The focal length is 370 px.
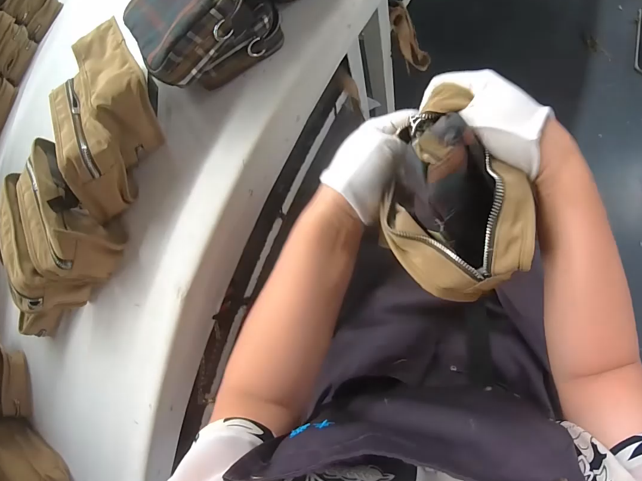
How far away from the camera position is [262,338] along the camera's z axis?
12.39 inches

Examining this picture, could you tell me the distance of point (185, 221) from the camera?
393 mm

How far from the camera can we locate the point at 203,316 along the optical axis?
0.422m

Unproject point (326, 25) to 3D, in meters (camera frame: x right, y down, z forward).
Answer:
(-0.007, -0.266, 0.400)

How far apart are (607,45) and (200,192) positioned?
6.169 feet

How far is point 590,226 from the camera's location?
0.729 feet

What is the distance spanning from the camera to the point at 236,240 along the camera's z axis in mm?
432

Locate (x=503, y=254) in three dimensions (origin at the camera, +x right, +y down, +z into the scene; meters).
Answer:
(0.128, 0.010, 0.236)

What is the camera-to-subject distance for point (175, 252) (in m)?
0.389

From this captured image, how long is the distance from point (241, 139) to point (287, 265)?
163 millimetres

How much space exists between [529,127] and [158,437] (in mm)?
509

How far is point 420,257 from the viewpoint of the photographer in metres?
0.282

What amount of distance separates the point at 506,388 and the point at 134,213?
1.712 feet

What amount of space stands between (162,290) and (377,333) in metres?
0.290

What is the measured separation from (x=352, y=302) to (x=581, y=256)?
387mm

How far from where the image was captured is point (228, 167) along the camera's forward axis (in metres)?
0.393

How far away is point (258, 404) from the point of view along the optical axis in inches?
11.88

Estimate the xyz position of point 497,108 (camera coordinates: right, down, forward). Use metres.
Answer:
(0.123, -0.097, 0.229)
